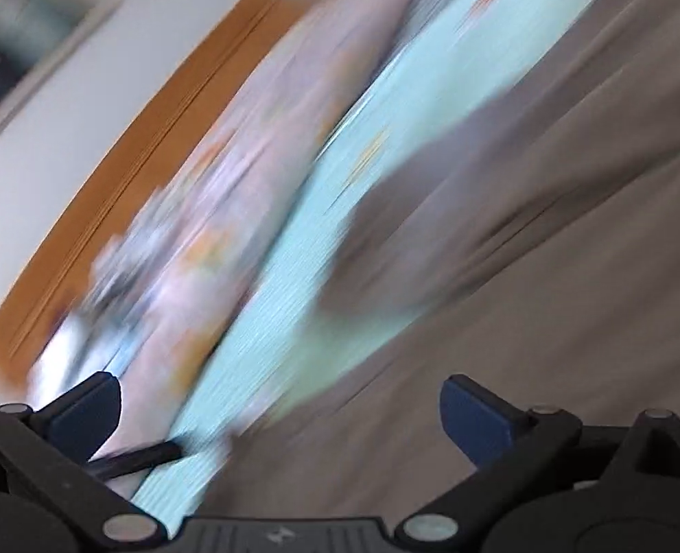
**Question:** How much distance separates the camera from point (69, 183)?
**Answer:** approx. 147.3 centimeters

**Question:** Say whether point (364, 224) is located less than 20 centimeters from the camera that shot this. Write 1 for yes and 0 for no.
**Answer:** 0

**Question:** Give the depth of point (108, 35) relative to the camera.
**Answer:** approx. 162.6 centimeters

